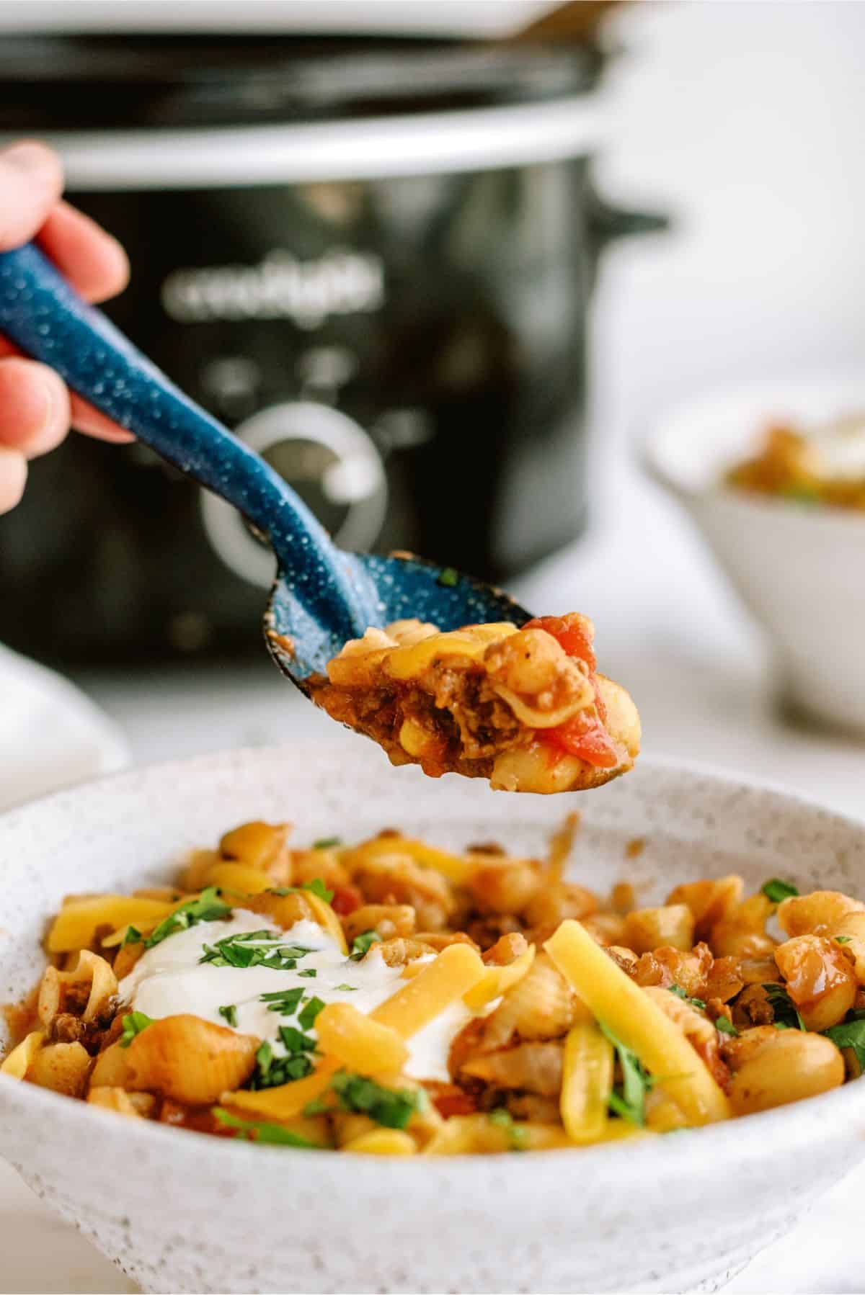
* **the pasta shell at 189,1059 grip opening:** 1.5 cm
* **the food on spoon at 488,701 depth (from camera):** 43.9 cm
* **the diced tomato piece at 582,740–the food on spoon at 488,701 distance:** 1.9 cm
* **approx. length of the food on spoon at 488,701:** 6.2 cm
